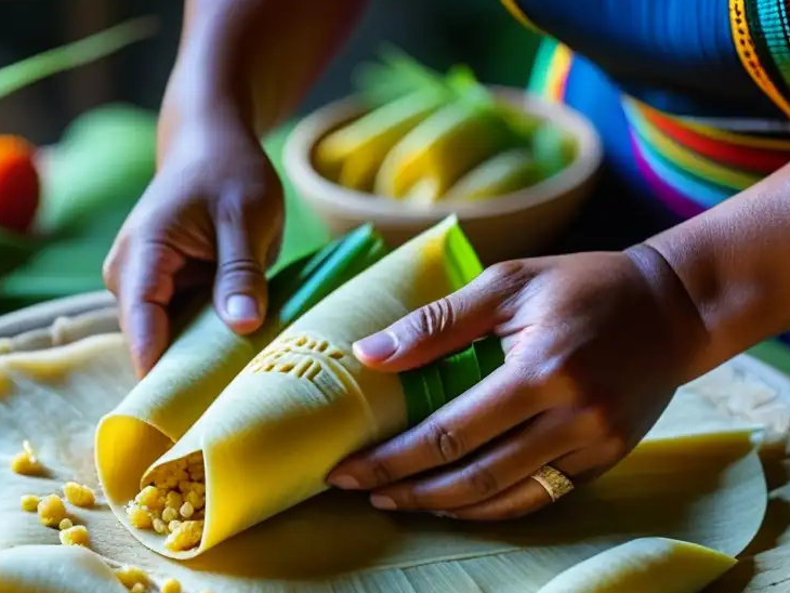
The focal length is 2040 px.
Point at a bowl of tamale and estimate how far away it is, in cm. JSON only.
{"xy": [448, 167], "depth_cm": 110.8}
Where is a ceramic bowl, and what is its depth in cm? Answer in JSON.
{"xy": [476, 218], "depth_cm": 103.2}
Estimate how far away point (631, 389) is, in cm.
81.4
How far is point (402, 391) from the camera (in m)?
0.842
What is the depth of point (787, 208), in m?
0.833
